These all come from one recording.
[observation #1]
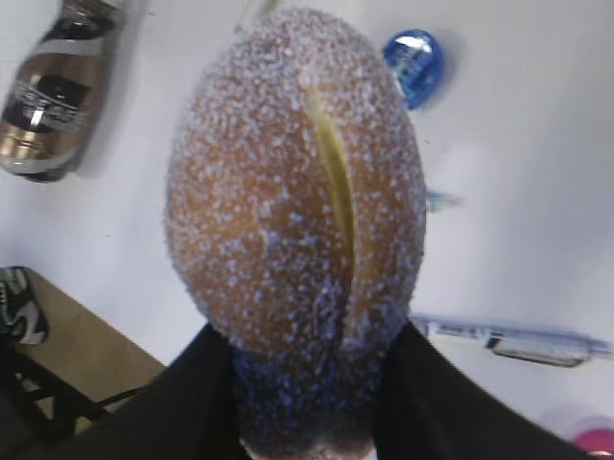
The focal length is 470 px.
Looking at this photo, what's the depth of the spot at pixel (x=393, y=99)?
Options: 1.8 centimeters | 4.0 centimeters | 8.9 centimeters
8.9 centimeters
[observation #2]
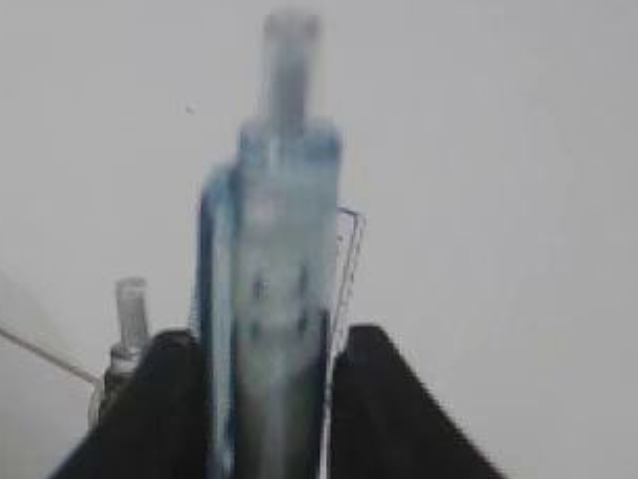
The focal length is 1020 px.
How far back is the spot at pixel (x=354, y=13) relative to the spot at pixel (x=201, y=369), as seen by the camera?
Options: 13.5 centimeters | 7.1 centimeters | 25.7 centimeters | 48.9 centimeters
48.9 centimeters
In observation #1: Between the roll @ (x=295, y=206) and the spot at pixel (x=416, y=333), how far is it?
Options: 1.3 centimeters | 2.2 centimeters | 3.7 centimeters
3.7 centimeters
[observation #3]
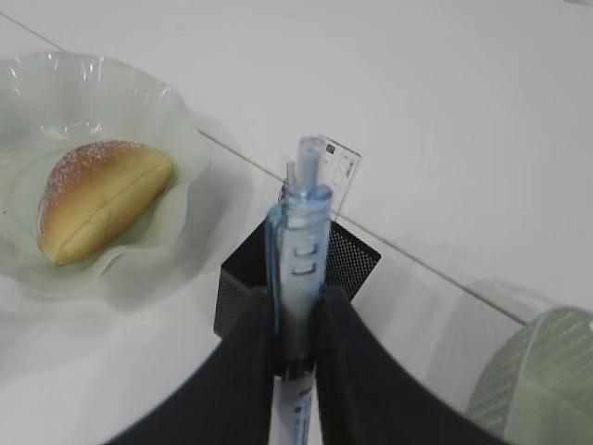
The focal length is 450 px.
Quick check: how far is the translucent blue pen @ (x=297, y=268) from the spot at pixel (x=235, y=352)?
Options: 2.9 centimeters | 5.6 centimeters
2.9 centimeters
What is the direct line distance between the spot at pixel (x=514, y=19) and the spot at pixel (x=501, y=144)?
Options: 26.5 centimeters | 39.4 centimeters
26.5 centimeters
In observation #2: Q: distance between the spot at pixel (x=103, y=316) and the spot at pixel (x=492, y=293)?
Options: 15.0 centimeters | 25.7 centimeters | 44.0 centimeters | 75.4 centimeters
15.0 centimeters
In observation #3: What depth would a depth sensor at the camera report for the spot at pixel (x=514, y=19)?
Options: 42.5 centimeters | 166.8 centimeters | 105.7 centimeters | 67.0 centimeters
67.0 centimeters
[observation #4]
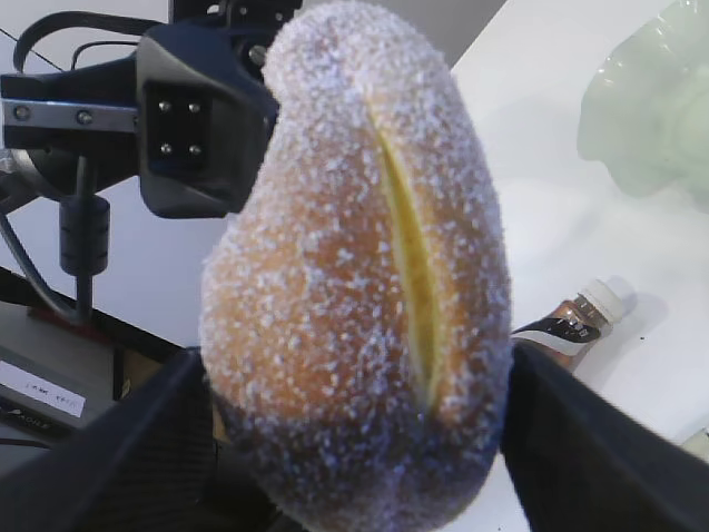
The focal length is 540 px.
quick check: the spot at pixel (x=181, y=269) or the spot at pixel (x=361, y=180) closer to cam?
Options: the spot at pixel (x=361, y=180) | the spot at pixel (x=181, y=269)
the spot at pixel (x=361, y=180)
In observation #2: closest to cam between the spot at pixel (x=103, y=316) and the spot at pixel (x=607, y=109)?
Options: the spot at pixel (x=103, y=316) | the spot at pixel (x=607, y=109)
the spot at pixel (x=103, y=316)
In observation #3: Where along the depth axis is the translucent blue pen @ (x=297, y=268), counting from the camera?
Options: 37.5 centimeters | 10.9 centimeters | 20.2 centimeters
10.9 centimeters
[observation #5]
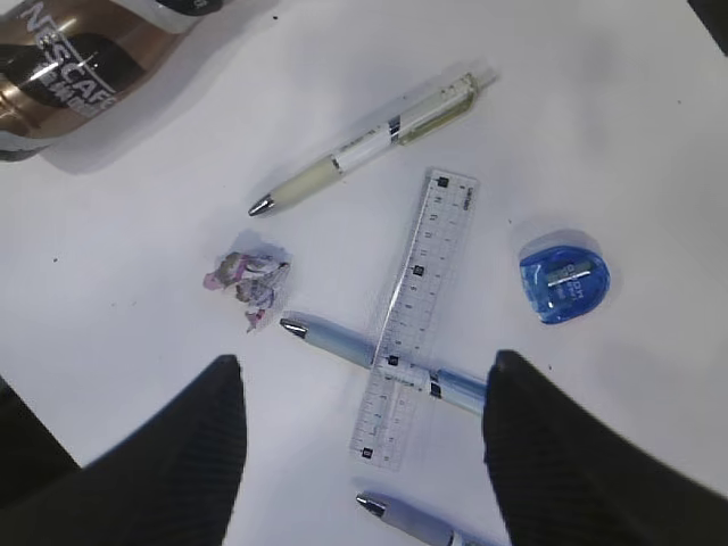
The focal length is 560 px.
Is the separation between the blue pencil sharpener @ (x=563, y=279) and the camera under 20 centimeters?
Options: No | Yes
No
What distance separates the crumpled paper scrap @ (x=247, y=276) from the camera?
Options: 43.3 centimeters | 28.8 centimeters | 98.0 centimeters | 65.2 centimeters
28.8 centimeters
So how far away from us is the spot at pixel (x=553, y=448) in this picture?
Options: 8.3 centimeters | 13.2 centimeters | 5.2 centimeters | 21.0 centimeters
8.3 centimeters
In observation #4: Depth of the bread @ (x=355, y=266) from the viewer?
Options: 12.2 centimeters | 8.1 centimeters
8.1 centimeters
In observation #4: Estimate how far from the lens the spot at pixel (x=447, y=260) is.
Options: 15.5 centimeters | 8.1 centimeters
8.1 centimeters
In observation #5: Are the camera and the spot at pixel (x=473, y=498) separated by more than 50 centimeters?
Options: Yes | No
No
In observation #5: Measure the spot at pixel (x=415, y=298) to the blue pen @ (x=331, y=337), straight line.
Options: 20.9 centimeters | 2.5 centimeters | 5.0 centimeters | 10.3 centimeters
5.0 centimeters
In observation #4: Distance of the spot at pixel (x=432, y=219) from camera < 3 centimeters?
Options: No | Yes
No
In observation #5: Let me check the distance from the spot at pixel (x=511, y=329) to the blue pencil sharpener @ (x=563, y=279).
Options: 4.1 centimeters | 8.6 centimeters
4.1 centimeters
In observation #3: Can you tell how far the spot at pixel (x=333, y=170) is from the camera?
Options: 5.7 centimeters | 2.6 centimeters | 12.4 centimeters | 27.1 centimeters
27.1 centimeters
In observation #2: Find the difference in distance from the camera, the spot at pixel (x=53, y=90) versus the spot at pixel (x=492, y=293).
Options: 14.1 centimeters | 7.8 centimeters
7.8 centimeters
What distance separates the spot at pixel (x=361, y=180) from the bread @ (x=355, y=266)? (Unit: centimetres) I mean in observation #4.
1.3 centimeters
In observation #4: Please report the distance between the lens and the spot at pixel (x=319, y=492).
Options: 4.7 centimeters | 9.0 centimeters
9.0 centimeters
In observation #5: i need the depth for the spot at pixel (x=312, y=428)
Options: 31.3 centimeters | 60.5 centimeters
31.3 centimeters
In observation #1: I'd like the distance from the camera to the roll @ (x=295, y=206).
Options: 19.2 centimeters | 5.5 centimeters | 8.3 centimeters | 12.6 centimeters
8.3 centimeters
